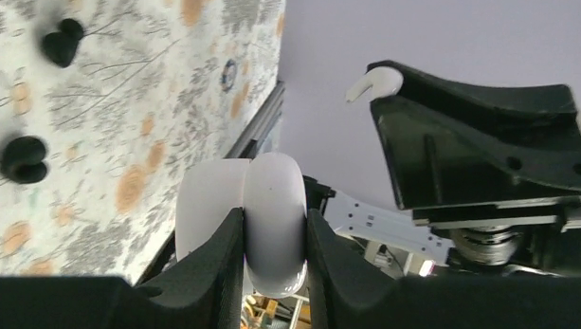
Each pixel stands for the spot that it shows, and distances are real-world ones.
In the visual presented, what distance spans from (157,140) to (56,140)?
0.415 feet

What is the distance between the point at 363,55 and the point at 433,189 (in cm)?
60.7

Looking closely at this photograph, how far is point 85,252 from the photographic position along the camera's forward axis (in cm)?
28.9

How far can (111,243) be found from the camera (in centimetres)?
32.2

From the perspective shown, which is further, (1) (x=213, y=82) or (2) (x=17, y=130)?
(1) (x=213, y=82)

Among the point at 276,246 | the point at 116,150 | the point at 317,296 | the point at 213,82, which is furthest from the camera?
the point at 213,82

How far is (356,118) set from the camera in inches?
34.53

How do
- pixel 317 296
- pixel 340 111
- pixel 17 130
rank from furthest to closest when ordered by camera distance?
pixel 340 111 > pixel 17 130 > pixel 317 296

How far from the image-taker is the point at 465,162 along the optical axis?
218 mm

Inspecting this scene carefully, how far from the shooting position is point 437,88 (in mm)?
212

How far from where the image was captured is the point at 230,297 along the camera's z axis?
0.315ft

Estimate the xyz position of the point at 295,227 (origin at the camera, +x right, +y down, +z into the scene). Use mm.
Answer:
(2, 21, 138)

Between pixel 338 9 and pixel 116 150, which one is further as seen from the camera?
pixel 338 9

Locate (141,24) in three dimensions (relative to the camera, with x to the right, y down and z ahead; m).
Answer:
(-0.106, -0.100, 0.287)

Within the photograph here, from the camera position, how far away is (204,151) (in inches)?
19.15

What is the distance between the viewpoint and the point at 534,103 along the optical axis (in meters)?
0.23

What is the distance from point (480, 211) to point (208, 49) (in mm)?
305

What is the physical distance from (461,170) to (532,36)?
2.019 ft

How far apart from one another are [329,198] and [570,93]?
0.38 metres

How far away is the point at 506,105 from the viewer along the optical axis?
0.740 feet

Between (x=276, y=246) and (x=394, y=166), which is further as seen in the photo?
(x=394, y=166)

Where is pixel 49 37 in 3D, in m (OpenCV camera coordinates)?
(-0.121, -0.064, 0.201)

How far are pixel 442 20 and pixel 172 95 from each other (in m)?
0.55
